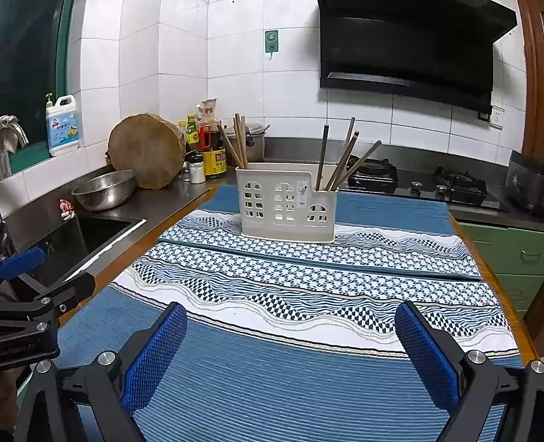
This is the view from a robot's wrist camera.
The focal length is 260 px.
[request] How far is the white utensil holder near [287, 209] from the gas stove near [437, 188]? (in inches) Round it. Say it as you would aloud.
[reply] Twenty-eight inches.
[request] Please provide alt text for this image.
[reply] A robotic gripper faces a kitchen table covered with a blue patterned cloth, on which a white basket holds several sticks.
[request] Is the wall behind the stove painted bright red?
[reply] No, it is not.
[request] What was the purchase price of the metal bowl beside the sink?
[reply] The photo does not show its price.
